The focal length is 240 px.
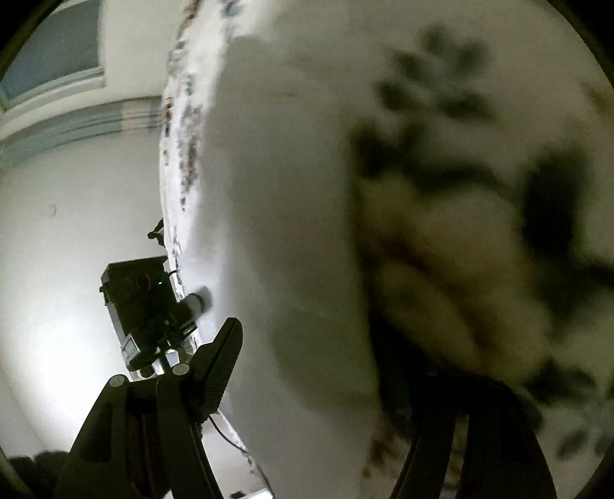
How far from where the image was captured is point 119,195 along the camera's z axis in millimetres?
1436

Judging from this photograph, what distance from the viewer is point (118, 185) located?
141.0cm

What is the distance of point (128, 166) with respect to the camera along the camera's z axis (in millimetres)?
1428
